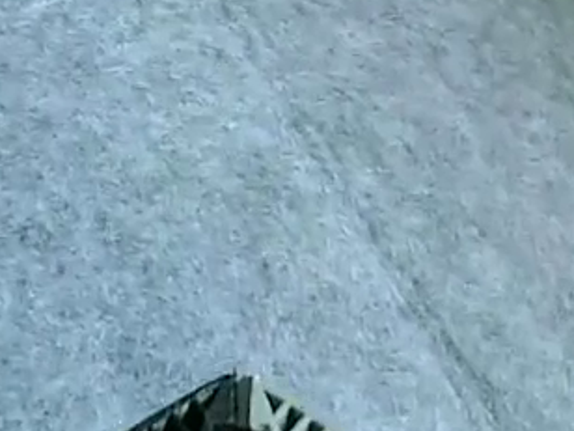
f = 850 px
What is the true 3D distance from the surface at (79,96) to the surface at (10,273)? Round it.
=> 0.05 meters
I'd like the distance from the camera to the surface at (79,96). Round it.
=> 0.20 meters
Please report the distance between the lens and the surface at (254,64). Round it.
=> 0.22 meters
